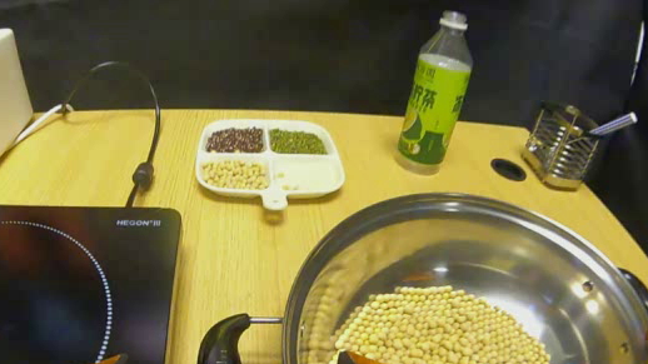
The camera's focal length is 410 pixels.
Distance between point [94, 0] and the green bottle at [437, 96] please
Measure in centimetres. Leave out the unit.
48.0
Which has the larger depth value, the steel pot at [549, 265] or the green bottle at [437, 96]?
green bottle
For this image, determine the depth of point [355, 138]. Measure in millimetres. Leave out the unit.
503
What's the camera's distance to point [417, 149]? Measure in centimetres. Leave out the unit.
43.2
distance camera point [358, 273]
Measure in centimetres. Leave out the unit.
25.1
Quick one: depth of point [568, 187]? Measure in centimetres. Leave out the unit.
45.2
